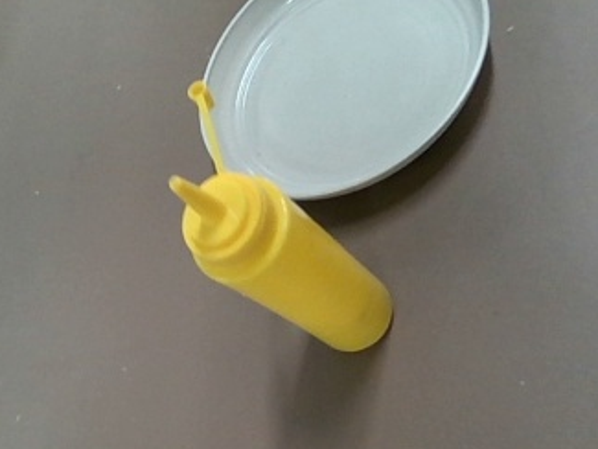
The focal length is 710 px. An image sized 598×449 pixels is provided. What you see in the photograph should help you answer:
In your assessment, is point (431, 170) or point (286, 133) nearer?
point (431, 170)

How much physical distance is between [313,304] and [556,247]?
0.14 metres

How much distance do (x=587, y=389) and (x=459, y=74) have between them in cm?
19.8

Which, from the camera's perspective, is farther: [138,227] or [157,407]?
[138,227]

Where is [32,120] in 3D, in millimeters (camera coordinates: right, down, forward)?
(-238, -92, 631)

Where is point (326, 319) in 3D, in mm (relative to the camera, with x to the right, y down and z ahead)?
(13, 46, 340)

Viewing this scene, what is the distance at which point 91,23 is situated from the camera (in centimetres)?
65.3

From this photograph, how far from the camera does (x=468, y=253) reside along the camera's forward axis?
0.40 metres

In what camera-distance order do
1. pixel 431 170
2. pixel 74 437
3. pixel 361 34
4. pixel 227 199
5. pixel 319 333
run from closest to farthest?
pixel 227 199, pixel 319 333, pixel 431 170, pixel 74 437, pixel 361 34

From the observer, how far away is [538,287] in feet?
1.22

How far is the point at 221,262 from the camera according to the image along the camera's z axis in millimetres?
277

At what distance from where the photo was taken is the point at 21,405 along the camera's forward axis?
1.609 feet

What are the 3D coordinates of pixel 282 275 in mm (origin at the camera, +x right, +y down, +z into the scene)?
(-7, 21, 293)

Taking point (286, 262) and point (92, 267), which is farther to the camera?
point (92, 267)

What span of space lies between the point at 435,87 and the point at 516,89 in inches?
1.84

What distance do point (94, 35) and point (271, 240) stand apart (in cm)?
43.7

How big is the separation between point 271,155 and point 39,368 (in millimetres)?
226

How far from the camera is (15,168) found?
2.005ft

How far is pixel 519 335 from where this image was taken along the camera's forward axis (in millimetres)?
363

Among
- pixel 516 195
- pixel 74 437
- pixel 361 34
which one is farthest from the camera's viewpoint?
pixel 361 34

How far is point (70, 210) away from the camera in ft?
1.82

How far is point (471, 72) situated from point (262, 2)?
18.0 cm

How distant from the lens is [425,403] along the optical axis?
36.7cm
